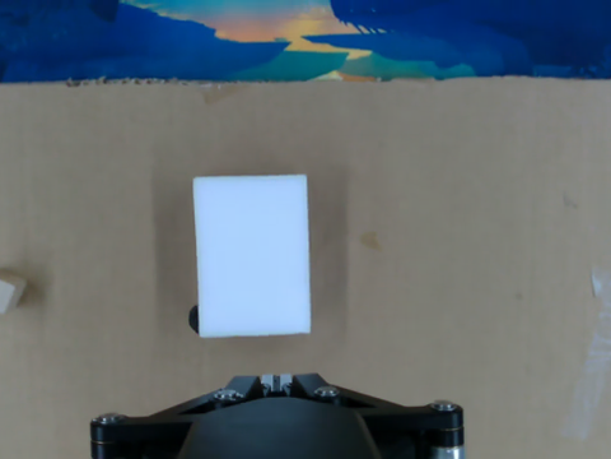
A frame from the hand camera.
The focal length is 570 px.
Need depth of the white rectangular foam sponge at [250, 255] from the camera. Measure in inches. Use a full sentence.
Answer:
Measured from the camera, the white rectangular foam sponge at [250, 255] is 13.7 inches away.
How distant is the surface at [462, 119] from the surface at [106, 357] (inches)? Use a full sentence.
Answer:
The segment joining the surface at [106, 357] and the surface at [462, 119] has a length of 11.2 inches.
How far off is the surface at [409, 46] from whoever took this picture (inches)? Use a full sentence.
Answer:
The image puts the surface at [409, 46] at a depth of 15.2 inches.
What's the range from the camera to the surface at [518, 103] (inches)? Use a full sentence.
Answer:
The depth at the surface at [518, 103] is 15.5 inches.
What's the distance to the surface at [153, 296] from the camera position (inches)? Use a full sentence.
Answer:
The depth at the surface at [153, 296] is 14.9 inches.
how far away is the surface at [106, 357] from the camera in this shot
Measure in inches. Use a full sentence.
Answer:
The image puts the surface at [106, 357] at a depth of 14.9 inches.
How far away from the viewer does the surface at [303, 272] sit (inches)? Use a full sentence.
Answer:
The camera is separated from the surface at [303, 272] by 13.9 inches.
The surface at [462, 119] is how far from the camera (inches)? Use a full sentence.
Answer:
The distance from the camera to the surface at [462, 119] is 15.3 inches.
